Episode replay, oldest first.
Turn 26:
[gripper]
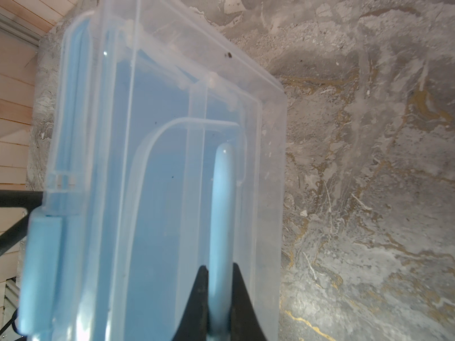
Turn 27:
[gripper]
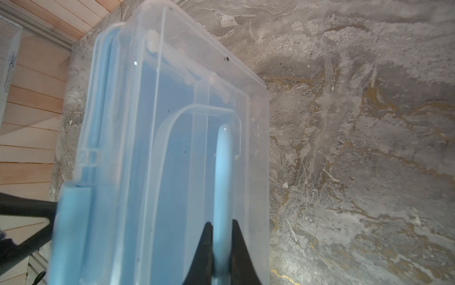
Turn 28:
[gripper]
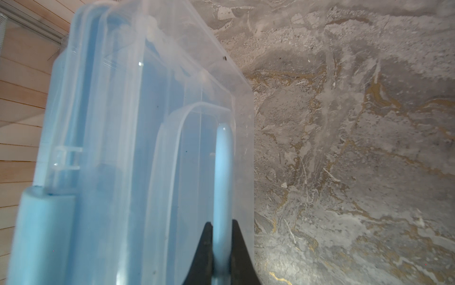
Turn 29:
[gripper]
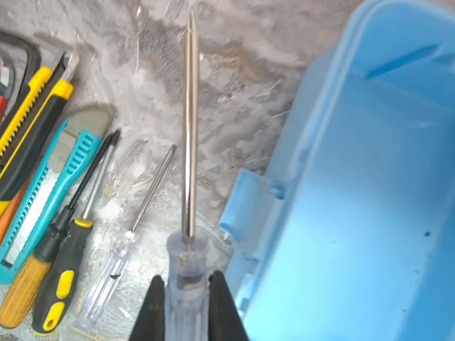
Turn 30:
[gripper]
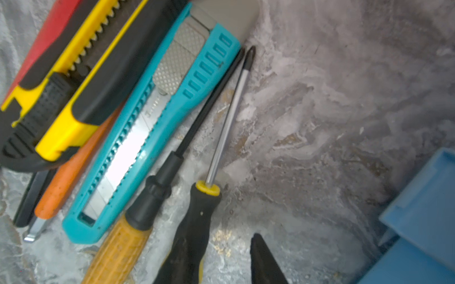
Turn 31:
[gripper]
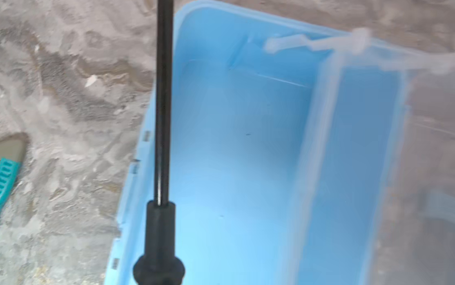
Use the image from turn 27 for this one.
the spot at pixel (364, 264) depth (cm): 14.3
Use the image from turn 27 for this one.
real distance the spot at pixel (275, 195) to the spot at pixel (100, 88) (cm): 19.0
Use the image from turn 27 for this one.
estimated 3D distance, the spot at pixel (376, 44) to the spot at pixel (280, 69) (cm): 9.1
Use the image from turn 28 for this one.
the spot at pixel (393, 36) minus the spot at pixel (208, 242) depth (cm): 7.5
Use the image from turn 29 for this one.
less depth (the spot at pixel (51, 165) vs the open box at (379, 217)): spot at pixel (51, 165)
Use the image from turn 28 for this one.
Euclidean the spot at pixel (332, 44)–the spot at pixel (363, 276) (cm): 21.1
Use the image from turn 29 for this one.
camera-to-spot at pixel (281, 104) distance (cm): 21.0
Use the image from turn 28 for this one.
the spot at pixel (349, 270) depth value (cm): 14.2
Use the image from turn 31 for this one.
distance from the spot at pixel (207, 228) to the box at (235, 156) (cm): 6.6
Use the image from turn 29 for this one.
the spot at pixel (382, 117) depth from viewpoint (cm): 22.0
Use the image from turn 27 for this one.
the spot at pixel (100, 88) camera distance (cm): 9.8
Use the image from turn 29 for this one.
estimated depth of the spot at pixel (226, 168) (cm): 20.7
